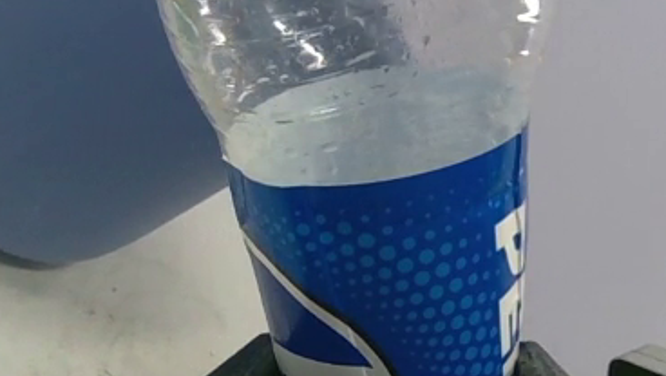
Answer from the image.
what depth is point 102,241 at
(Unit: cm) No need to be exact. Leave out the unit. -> 51
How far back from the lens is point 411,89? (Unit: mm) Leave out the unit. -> 99
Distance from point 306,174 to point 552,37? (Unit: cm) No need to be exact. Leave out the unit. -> 83
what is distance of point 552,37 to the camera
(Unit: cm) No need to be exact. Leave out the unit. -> 87
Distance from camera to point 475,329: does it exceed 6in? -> Nope.
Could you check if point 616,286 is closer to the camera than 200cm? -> Yep.
